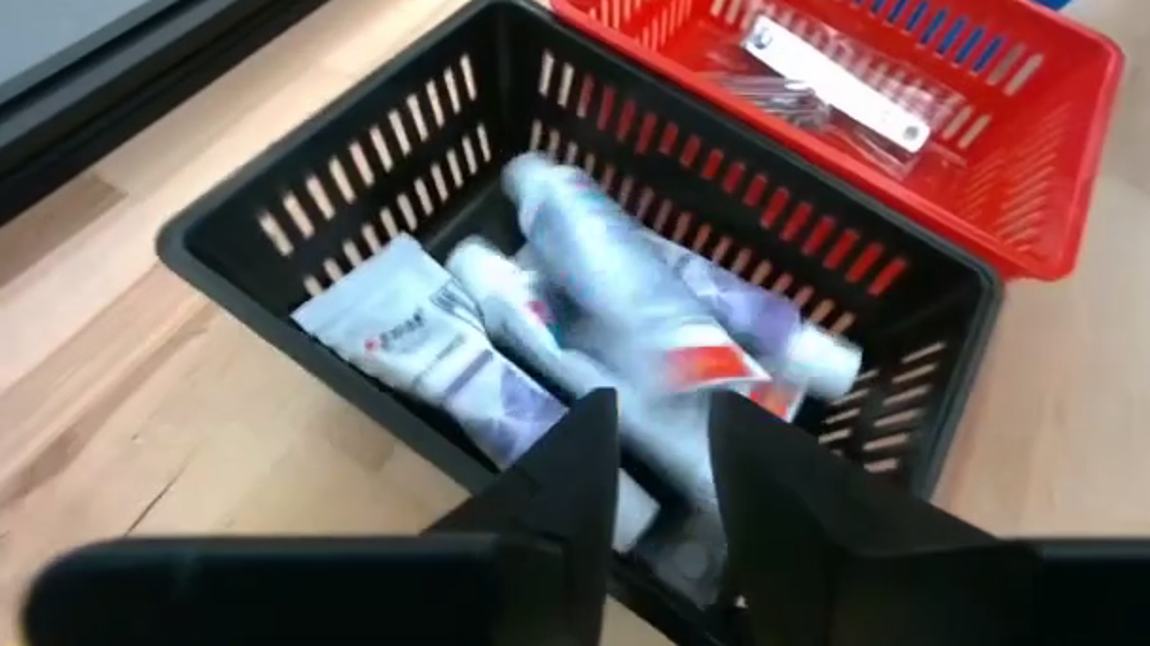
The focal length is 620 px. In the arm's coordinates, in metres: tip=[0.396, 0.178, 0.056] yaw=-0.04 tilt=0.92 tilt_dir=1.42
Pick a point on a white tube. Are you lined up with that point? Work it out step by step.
White tube: pixel (393, 317)
Where the gripper would land if lowered straight down: (629, 492)
Offset right in the image ~ -0.062 m
Offset up in the image ~ 0.042 m
Image right, in the arm's axes = (cos(yaw), sin(yaw)) = (cos(-0.04), sin(-0.04)) = (0.999, -0.040)
Image up, in the arm's axes = (-sin(yaw), cos(yaw)) = (0.040, 0.999)
Move = offset right * image right + offset up * image up = -0.062 * (0.999, -0.040) + 0.042 * (0.040, 0.999) = (-0.060, 0.044) m
Goal = tip + move = (0.396, 0.178) + (-0.060, 0.044) = (0.336, 0.222) m
Length of the move = sqrt((-0.060)**2 + 0.044**2) = 0.074 m
Lined up (within 0.02 m)? 0.074 >= 0.02, so no
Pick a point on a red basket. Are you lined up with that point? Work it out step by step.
Red basket: pixel (1029, 65)
Where the gripper would land if lowered straight down: (629, 492)
Offset right in the image ~ 0.136 m
Offset up in the image ~ 0.141 m
Image right, in the arm's axes = (cos(yaw), sin(yaw)) = (cos(-0.04), sin(-0.04)) = (0.999, -0.040)
Image up, in the arm's axes = (-sin(yaw), cos(yaw)) = (0.040, 0.999)
Move = offset right * image right + offset up * image up = 0.136 * (0.999, -0.040) + 0.141 * (0.040, 0.999) = (0.142, 0.135) m
Goal = tip + move = (0.396, 0.178) + (0.142, 0.135) = (0.538, 0.313) m
Length of the move = sqrt(0.142**2 + 0.135**2) = 0.196 m
Lined up (within 0.02 m)? 0.196 >= 0.02, so no
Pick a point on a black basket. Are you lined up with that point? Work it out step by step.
Black basket: pixel (503, 88)
Where the gripper would land if lowered straight down: (629, 492)
Offset right in the image ~ -0.039 m
Offset up in the image ~ 0.111 m
Image right, in the arm's axes = (cos(yaw), sin(yaw)) = (cos(-0.04), sin(-0.04)) = (0.999, -0.040)
Image up, in the arm's axes = (-sin(yaw), cos(yaw)) = (0.040, 0.999)
Move = offset right * image right + offset up * image up = -0.039 * (0.999, -0.040) + 0.111 * (0.040, 0.999) = (-0.035, 0.112) m
Goal = tip + move = (0.396, 0.178) + (-0.035, 0.112) = (0.361, 0.290) m
Length of the move = sqrt((-0.035)**2 + 0.112**2) = 0.117 m
Lined up (within 0.02 m)? 0.117 >= 0.02, so no
